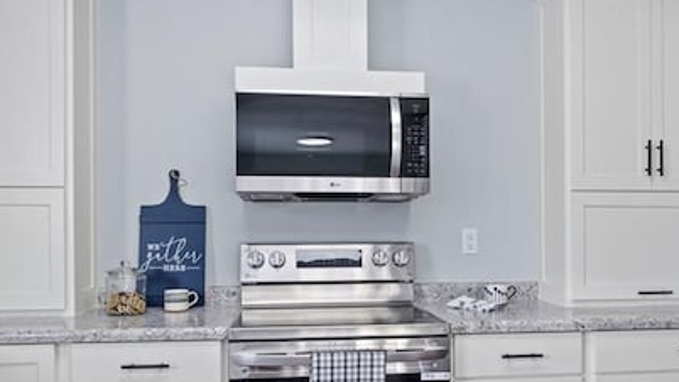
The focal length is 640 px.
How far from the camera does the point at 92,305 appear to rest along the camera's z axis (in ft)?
8.24

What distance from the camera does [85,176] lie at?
248 cm

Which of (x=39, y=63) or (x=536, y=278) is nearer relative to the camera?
(x=39, y=63)

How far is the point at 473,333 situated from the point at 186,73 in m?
1.55

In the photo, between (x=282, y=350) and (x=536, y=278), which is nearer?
(x=282, y=350)

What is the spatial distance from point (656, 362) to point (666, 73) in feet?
3.75

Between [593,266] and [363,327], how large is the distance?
1.02 m

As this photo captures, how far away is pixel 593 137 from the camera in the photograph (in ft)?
8.13

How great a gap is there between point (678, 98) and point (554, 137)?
506 mm

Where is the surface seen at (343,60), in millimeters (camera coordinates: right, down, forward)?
(18, -503, 2453)

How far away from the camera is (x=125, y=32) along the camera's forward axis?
104 inches

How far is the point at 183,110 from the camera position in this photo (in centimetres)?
265

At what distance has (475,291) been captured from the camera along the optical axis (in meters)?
2.71

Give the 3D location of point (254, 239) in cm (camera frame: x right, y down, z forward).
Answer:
(-35, 20, 265)

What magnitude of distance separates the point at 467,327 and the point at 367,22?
1277mm

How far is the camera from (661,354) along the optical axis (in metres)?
2.17

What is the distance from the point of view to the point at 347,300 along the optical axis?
2573 millimetres

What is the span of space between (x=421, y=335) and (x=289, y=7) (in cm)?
148

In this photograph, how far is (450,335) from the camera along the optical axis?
2.09 metres

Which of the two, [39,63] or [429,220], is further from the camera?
[429,220]

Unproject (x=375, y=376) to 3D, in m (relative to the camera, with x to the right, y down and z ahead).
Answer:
(0.12, 0.59, 2.01)
